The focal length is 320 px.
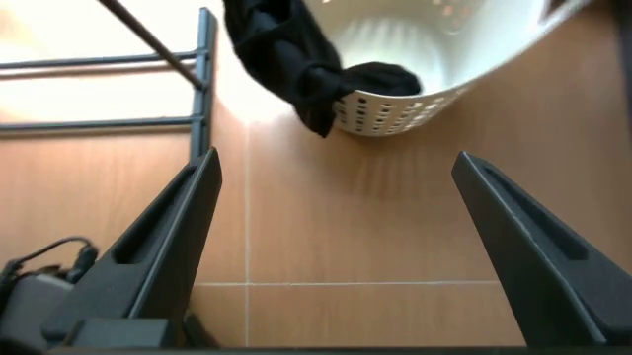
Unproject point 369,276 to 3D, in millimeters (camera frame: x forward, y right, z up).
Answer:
(610, 108, -192)

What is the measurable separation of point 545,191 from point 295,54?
553mm

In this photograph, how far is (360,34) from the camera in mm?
723

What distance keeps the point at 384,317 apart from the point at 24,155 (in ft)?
2.722

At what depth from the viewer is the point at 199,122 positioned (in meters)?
0.646

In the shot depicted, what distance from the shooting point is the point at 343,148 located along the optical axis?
64.7 cm

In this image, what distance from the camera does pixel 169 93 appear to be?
2.240ft

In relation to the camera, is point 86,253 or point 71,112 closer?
point 86,253

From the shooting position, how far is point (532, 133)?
62.9 cm

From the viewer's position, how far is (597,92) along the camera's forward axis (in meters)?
0.635

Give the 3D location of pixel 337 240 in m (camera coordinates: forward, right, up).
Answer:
(0.623, 0.047, -0.125)

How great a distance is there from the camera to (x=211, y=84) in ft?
2.220

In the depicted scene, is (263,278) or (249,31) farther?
(263,278)

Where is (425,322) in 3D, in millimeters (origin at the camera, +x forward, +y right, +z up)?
(591, 208, -274)

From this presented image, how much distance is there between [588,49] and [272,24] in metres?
0.672

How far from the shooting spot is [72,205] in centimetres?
67.0

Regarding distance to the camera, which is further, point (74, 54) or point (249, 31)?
point (74, 54)

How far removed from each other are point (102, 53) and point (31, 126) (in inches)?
8.72

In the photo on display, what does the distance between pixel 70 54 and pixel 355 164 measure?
2.217ft

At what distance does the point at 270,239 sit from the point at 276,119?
24.2cm

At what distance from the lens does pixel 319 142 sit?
2.146 ft
